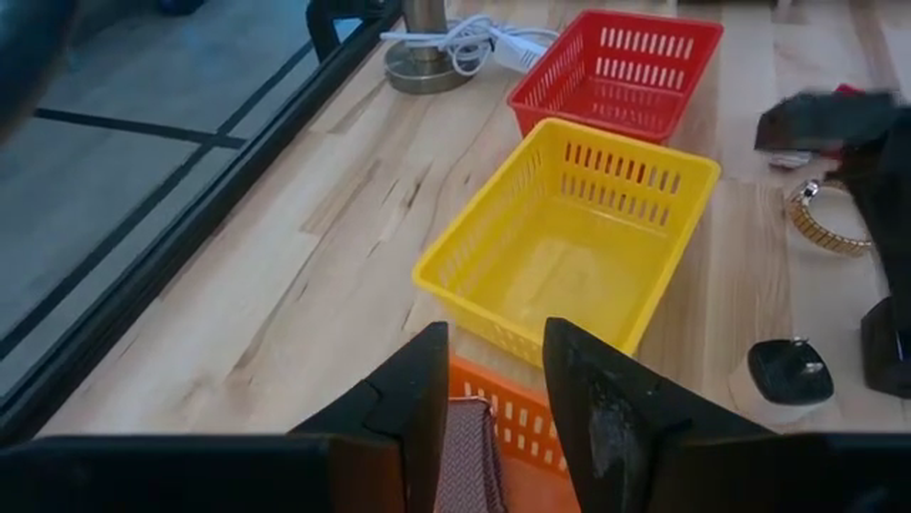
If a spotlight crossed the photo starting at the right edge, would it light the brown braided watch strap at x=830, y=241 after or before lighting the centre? before
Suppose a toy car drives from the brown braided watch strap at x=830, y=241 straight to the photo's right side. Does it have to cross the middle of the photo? no
